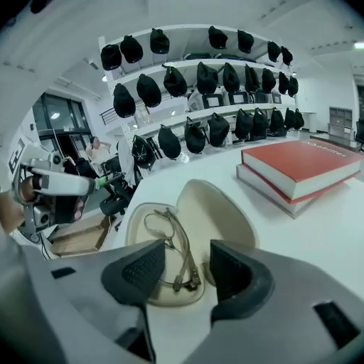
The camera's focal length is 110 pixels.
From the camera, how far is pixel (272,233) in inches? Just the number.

4.4

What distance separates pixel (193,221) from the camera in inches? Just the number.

6.7

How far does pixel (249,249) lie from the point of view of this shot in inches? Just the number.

2.8

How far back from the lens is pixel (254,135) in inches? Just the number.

33.5

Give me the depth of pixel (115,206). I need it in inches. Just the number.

42.4

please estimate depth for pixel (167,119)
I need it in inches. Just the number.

28.3

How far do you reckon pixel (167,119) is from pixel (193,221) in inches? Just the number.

30.2

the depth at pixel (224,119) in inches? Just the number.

27.3

